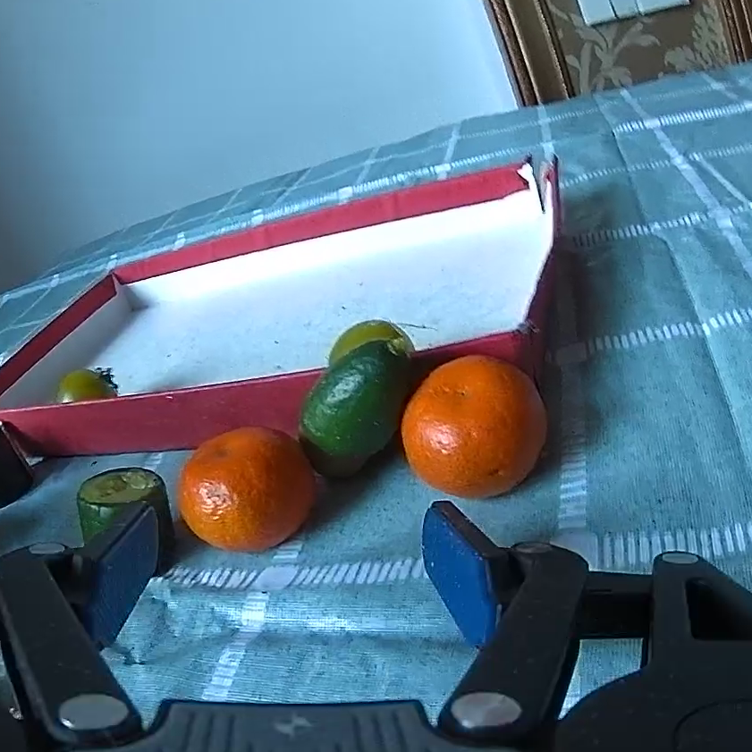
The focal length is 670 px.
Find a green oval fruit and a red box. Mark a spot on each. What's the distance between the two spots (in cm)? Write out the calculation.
Green oval fruit: at (354, 402), depth ≈ 21.1 cm
Red box: at (215, 334), depth ≈ 39.5 cm
Offset across the image ≈ 7.1 cm
Depth offset = 39.5 - 21.1 = 18.4 cm
Total distance = √(offset across the image² + depth offset²) = √(7.1² + 18.4²) = 19.7 cm
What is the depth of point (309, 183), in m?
0.694
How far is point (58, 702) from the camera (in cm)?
5.7
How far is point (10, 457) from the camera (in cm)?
31.7
